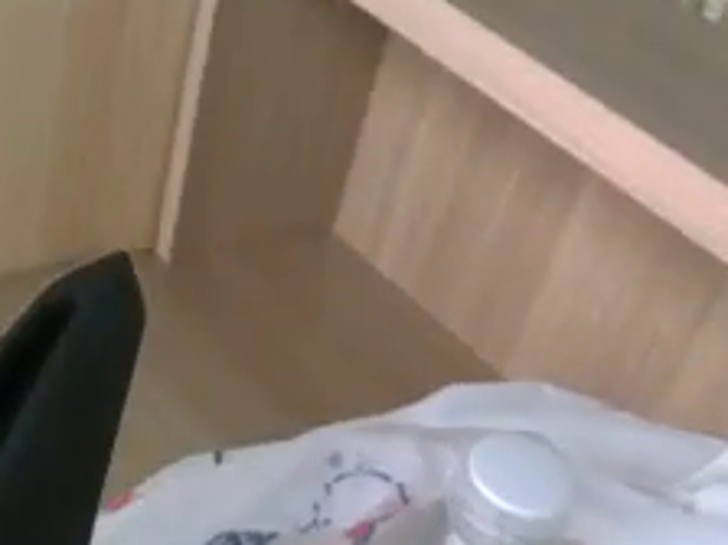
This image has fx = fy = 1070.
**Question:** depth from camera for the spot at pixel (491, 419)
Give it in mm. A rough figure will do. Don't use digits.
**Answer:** Three hundred fifty-nine millimetres

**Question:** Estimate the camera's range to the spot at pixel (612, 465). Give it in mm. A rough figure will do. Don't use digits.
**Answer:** Three hundred sixty-one millimetres

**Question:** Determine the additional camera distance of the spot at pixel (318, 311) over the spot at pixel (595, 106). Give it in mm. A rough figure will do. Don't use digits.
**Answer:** Two hundred fifty-nine millimetres

